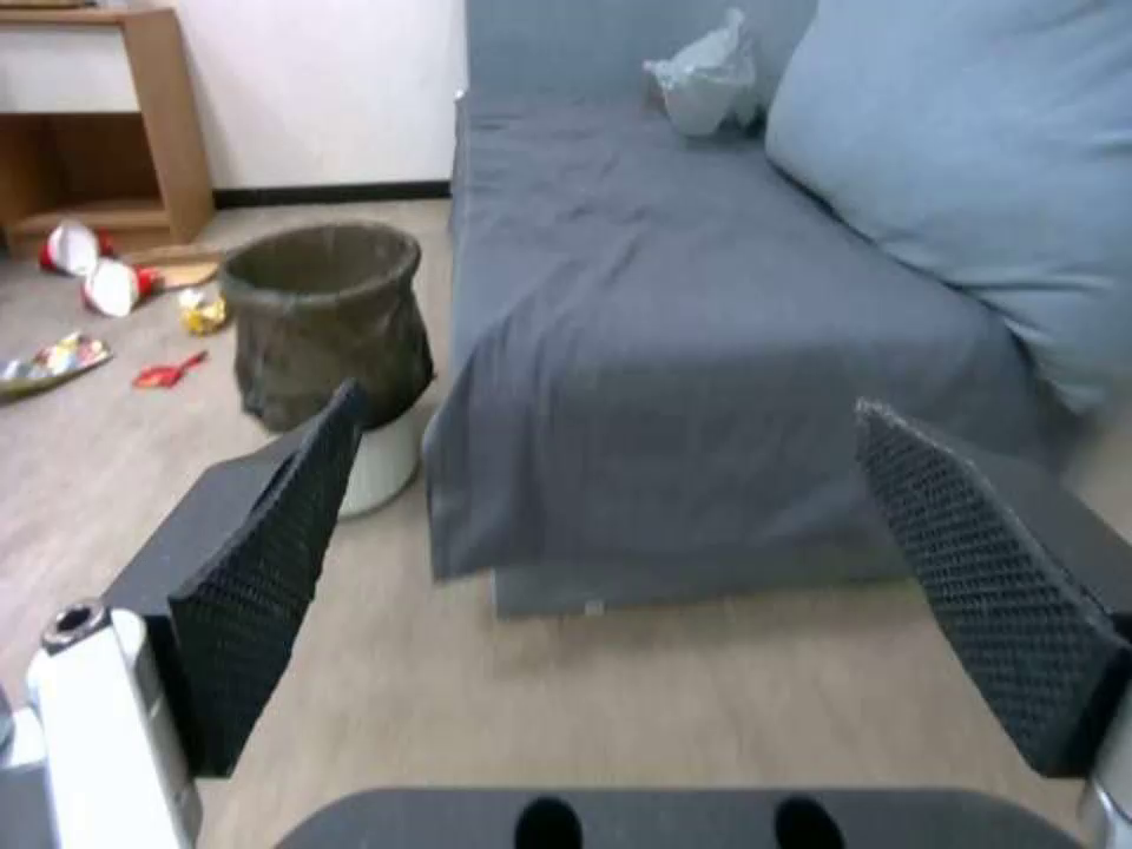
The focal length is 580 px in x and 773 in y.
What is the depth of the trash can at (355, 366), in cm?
72.6
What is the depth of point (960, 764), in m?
0.556
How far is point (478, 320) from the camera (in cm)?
54.9
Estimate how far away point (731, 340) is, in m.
0.552
